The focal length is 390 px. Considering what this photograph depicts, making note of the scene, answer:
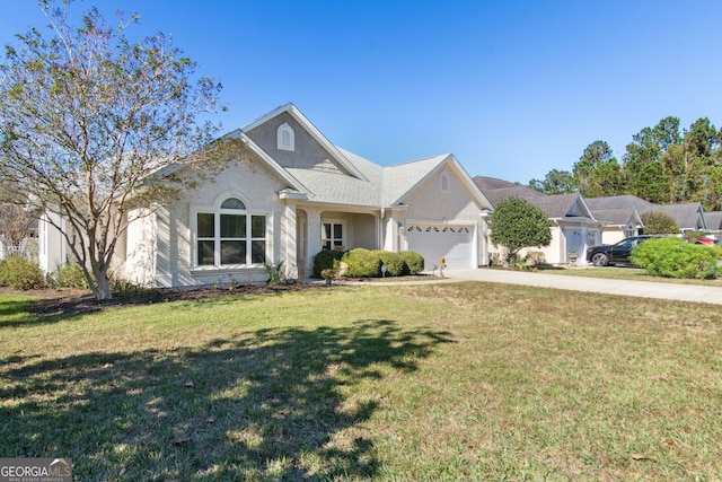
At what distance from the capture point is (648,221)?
35156 mm

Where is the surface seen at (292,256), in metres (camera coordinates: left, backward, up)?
(2.54, -14.51, -0.59)

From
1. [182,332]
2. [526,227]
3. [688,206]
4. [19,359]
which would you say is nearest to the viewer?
[19,359]

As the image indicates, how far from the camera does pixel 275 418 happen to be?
366 centimetres

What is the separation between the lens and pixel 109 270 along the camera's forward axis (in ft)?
45.4

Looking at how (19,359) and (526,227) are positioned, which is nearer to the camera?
(19,359)

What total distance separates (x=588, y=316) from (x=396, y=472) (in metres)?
7.26

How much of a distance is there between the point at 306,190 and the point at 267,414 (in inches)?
453

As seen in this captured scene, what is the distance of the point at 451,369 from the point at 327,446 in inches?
90.1

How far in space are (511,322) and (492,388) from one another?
3.78m

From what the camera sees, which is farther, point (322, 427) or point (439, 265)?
point (439, 265)

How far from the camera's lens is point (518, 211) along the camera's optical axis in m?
20.4

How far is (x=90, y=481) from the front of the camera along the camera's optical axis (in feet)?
8.89

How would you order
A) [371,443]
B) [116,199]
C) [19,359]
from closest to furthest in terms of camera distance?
1. [371,443]
2. [19,359]
3. [116,199]

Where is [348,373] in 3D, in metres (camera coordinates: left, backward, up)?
(0.16, -4.86, -1.64)

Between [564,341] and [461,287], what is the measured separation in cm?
677

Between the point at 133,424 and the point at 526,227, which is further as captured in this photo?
the point at 526,227

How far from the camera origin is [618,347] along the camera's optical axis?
6.07 meters

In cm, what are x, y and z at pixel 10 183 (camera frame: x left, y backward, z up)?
(834, -929, 137)

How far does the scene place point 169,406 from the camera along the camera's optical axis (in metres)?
3.90

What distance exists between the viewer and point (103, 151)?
31.3 ft

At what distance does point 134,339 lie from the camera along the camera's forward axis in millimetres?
6508

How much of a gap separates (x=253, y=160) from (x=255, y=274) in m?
3.94
